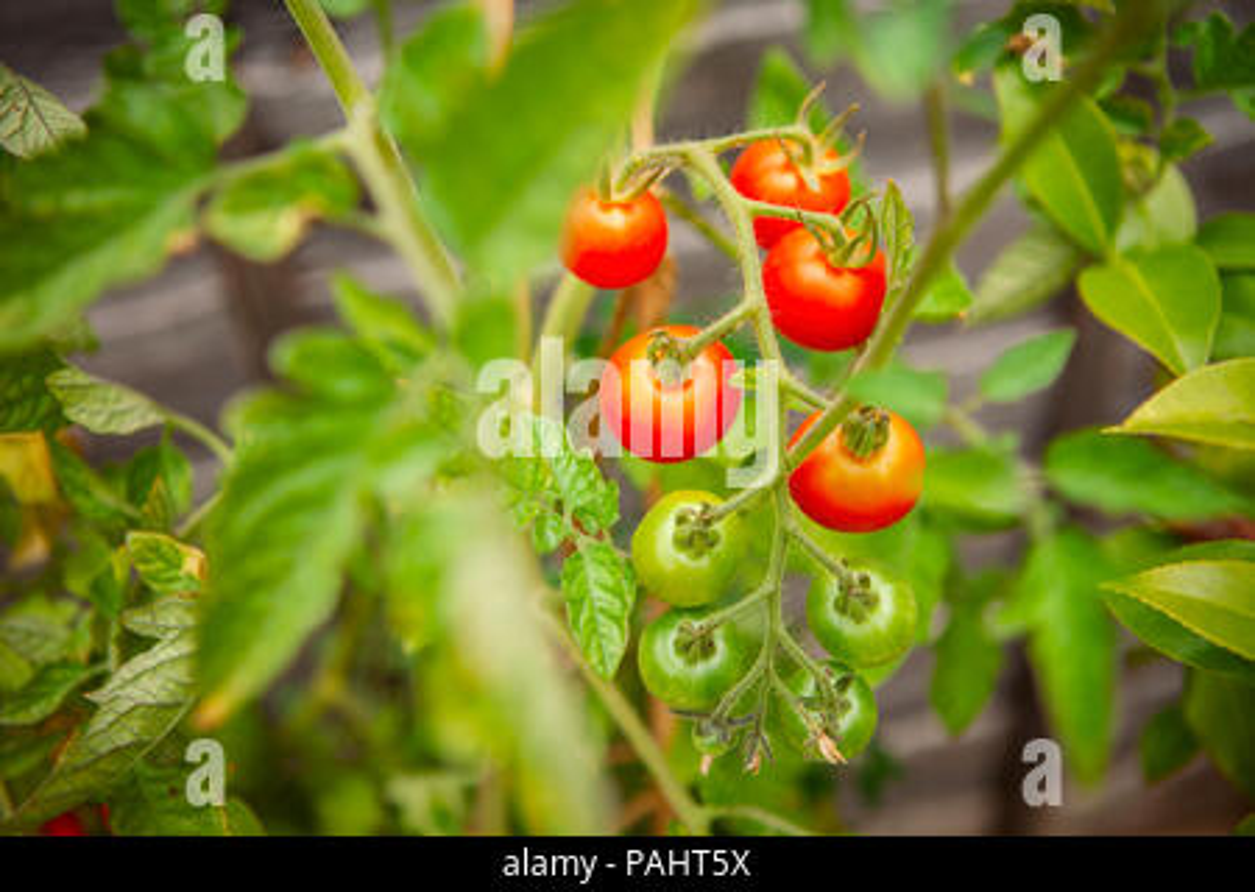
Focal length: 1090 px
In this image, is the tomato cluster narrower than 40 millimeters? (yes/no)
=> No.
Hey, how wide's the cherry tomato @ (667, 397)?
=> 30 millimeters.
The serrated leaf @ (302, 503) or the green unripe tomato @ (687, 550): which one is farther away from the camera?
=> The green unripe tomato.
Kindly provide the distance between the serrated leaf @ (302, 503) and the tomato cluster @ (704, 408).
=> 95 millimeters.
